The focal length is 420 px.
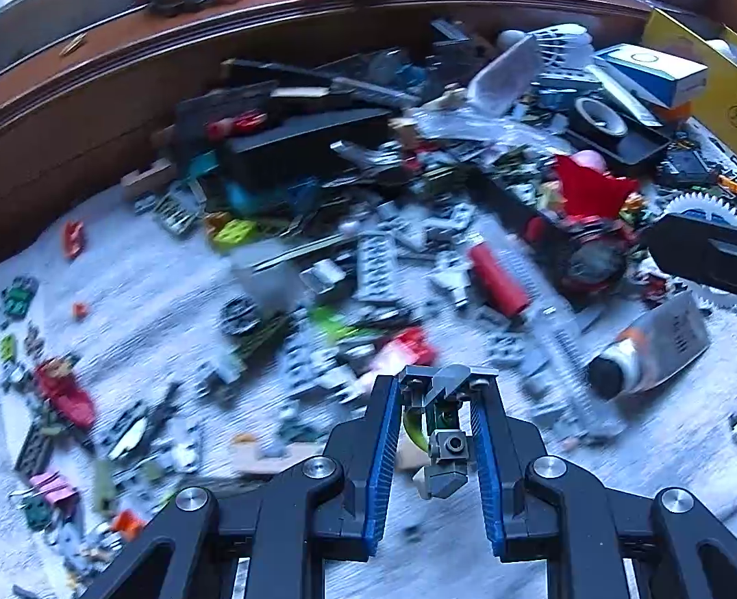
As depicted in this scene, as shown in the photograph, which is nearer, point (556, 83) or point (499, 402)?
point (499, 402)

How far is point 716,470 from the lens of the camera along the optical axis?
14.8cm

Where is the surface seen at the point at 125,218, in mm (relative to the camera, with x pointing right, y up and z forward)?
(-151, 46, 225)

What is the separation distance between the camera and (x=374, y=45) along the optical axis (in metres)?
0.26

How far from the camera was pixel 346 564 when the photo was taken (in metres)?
0.14

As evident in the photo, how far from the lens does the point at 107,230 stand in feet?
0.72

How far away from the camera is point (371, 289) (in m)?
0.19

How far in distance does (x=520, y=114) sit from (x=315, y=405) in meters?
0.25

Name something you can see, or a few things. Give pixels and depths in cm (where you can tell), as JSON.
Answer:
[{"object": "gear", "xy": [705, 207]}, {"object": "squeezed tube", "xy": [657, 347], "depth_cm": 16.4}, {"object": "red cylinder", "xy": [496, 278], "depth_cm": 18.8}, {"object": "grey towel", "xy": [164, 299], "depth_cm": 19.4}]

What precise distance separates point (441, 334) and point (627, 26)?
455mm

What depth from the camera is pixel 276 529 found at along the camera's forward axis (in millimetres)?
66

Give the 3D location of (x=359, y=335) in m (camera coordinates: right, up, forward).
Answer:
(-0.004, -0.015, 0.184)

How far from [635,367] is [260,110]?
233 mm

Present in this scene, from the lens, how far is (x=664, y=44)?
33.5cm

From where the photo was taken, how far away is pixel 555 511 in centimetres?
6.8

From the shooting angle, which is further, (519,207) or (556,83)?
(556,83)

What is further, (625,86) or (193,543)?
(625,86)

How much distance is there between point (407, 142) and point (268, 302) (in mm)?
122
